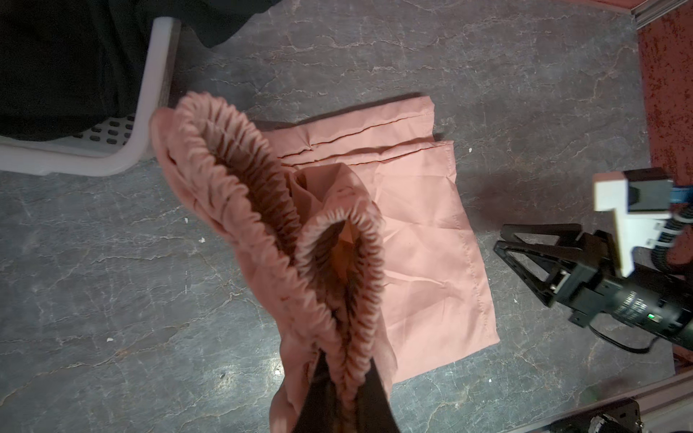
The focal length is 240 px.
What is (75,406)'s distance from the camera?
0.261 meters

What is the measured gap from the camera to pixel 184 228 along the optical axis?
0.976 ft

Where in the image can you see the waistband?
(240, 202)

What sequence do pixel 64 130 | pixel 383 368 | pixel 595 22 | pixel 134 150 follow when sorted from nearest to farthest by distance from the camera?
pixel 383 368 < pixel 134 150 < pixel 64 130 < pixel 595 22

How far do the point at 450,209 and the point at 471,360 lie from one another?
0.224 metres

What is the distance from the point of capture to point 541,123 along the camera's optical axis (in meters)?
0.446

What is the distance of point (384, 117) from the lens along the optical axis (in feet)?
1.164

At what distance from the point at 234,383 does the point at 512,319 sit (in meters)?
0.430

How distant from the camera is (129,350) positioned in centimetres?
27.6

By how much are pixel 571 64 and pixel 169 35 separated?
26.05 inches

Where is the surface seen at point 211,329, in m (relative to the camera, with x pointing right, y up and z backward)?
(-0.161, -0.130, -0.298)

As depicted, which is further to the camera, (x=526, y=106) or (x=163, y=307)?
(x=526, y=106)

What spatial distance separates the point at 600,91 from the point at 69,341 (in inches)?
36.07

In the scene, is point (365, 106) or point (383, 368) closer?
point (383, 368)

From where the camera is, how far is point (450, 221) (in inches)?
14.82

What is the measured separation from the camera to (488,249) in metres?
0.402

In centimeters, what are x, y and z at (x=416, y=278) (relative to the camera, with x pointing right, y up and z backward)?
(10.6, -8.7, -35.8)

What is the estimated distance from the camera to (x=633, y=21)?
20.72 inches
